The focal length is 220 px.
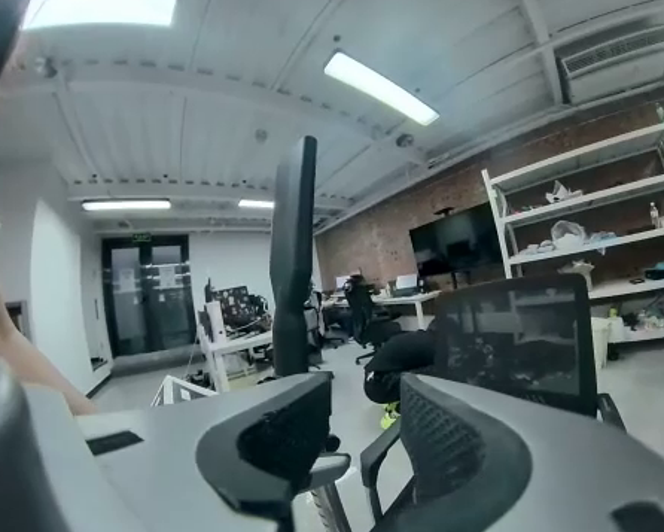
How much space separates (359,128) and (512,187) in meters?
2.05

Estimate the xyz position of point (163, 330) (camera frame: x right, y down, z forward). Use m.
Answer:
(-3.790, 1.399, 4.428)

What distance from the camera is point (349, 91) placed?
2055 mm

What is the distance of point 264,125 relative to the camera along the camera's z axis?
8.181 ft

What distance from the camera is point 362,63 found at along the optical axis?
1.36 m

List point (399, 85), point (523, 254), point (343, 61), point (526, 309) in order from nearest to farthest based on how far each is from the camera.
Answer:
point (526, 309) → point (343, 61) → point (399, 85) → point (523, 254)

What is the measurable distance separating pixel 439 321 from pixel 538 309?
332 mm

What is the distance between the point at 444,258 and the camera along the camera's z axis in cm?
285.1

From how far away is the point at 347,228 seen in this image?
535.4cm

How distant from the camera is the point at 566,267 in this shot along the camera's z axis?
1487mm

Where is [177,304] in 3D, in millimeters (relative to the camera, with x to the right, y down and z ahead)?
(-3538, 871, 4720)

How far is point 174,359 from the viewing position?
426.3 cm

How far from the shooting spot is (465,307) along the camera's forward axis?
687mm

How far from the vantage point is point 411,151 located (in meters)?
3.14

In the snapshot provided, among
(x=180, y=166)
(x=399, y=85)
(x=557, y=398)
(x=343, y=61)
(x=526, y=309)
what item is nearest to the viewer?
(x=557, y=398)

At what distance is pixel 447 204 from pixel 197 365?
5393mm

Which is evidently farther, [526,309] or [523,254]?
[523,254]

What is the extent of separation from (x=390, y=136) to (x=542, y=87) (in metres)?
2.15

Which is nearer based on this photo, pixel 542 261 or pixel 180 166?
pixel 542 261

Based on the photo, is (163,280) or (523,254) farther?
(163,280)

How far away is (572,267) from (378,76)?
8.009 ft

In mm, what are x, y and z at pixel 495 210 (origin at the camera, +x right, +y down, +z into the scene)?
(1726, -599, 1998)

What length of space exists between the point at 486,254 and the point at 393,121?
208.9 centimetres
